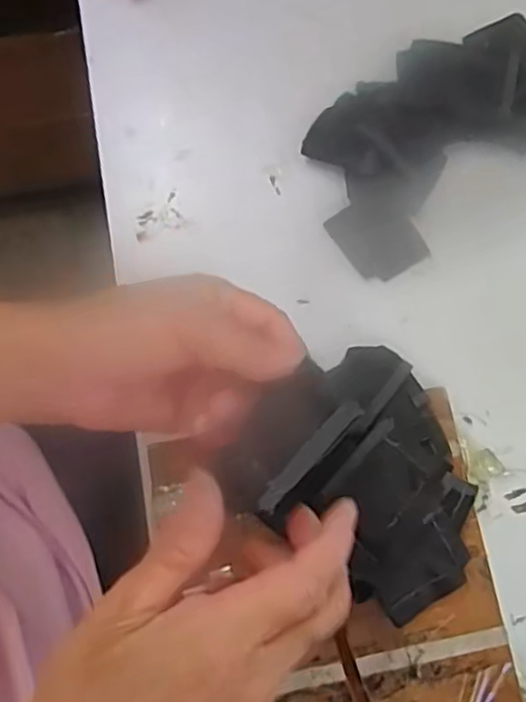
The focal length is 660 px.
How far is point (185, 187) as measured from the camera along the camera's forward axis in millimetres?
437

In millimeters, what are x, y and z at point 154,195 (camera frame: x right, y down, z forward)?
(-69, -106, 438)

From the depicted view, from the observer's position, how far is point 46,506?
0.440 meters

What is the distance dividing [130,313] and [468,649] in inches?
10.05

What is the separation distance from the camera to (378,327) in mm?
407

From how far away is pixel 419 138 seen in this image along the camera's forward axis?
0.416 m

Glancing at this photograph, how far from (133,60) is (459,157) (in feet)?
0.771

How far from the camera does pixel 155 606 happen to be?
238 mm

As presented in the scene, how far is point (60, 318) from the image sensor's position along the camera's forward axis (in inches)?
10.84

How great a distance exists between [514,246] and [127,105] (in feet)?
0.913

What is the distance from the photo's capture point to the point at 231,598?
0.238 m

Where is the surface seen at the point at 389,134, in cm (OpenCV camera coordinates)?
(8.5, -14.4, 41.9)

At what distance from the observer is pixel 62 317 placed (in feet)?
0.903

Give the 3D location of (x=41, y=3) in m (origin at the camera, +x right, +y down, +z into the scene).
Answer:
(-0.310, -0.501, 0.944)

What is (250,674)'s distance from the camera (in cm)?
23.4

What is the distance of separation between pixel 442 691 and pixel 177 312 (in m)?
0.248

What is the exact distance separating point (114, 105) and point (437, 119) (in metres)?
0.218

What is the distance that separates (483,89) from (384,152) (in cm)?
7.6
